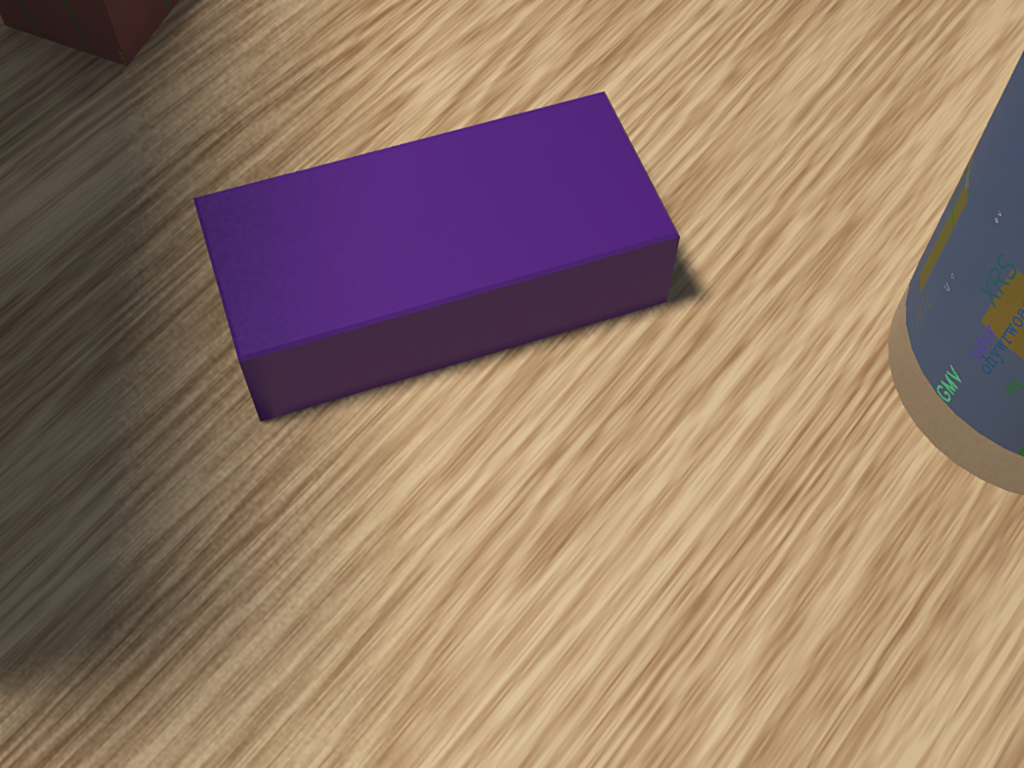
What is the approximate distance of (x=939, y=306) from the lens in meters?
0.255

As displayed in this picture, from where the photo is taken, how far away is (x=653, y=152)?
0.318 m

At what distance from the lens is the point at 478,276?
265 mm

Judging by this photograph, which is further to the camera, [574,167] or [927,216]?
[927,216]

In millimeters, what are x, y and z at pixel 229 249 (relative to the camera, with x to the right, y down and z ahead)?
(-61, -29, 268)

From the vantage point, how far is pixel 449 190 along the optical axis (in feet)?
0.908

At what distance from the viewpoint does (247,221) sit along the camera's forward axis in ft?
0.893

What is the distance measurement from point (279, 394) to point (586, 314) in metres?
0.072

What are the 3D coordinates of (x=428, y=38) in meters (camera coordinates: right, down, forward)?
(-0.023, -0.095, 0.338)

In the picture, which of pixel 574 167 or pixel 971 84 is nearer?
pixel 574 167

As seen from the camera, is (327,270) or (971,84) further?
(971,84)

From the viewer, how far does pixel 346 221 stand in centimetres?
27.2

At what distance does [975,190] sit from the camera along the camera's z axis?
23.4cm

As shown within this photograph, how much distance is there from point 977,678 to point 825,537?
0.134 ft

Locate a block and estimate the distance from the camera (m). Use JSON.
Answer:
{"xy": [435, 252], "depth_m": 0.268}

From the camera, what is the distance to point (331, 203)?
10.82 inches

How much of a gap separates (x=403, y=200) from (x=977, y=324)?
12.4 cm

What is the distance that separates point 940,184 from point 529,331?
0.116 metres
